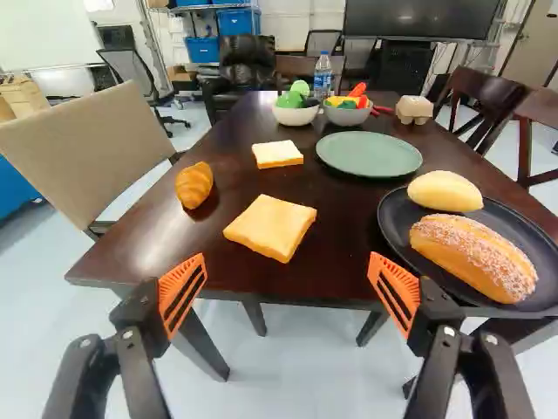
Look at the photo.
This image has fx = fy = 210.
Edge to edge, the croissant spans 8.6 centimetres.
From the camera's viewpoint, the closer of the croissant and the empty plate is the croissant.
The range from the camera to the dish is 33.8 centimetres.
